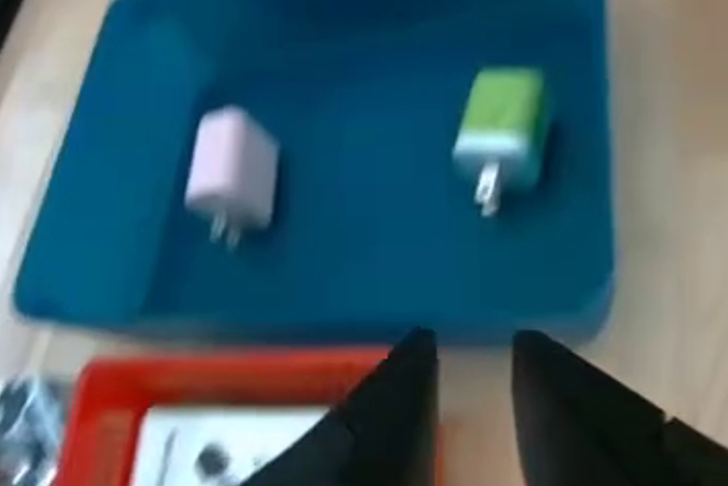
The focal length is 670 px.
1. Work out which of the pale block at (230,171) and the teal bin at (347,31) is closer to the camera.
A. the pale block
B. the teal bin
A.
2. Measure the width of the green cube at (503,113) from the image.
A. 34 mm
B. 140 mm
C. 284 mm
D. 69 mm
A.
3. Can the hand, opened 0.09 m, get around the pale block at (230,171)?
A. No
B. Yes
B.
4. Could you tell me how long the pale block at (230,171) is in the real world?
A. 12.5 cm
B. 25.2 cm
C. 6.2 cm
C.
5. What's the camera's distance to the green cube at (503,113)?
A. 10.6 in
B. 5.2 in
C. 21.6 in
A.
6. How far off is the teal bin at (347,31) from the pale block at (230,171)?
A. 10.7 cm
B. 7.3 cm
A.
